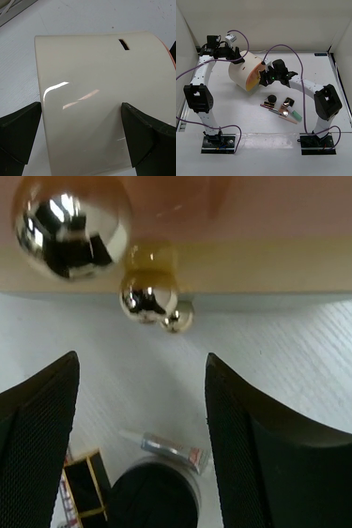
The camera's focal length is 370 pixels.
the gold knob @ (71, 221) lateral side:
Left.
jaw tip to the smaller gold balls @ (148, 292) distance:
3 cm.
